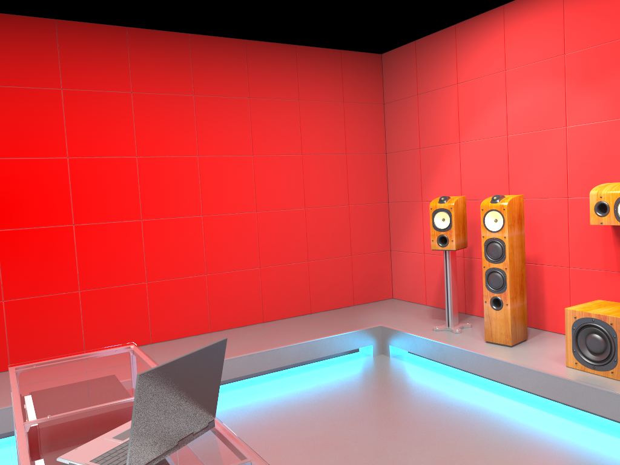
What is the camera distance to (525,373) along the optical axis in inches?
130

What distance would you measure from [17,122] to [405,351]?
346 cm

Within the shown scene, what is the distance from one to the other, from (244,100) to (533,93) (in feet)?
7.65

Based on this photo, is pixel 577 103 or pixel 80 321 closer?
pixel 577 103

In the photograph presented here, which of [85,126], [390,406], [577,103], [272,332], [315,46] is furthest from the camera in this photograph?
[315,46]

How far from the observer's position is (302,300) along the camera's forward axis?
5.04 m

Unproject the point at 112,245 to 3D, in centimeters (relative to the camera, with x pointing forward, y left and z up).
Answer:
(415, 153, -10)

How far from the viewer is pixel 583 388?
297cm

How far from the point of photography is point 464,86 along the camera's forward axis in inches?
179

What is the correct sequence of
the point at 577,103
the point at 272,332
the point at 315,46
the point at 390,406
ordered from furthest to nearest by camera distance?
the point at 315,46 > the point at 272,332 > the point at 577,103 > the point at 390,406

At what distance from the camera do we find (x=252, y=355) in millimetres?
3909

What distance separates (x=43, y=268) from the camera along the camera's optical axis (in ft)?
12.8

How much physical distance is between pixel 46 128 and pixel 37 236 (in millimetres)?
783

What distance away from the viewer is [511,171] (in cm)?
420

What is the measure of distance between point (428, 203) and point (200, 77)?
233 cm

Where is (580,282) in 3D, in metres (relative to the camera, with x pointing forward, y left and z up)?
(3.79, -1.91, -0.35)

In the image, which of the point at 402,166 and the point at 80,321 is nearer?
the point at 80,321

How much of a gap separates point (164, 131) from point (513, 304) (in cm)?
296

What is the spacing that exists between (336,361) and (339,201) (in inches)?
62.1

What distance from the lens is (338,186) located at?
17.1ft

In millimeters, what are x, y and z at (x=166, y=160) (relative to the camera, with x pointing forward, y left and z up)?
(4341, 1163, 580)

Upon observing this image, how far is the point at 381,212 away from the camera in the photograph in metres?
5.48
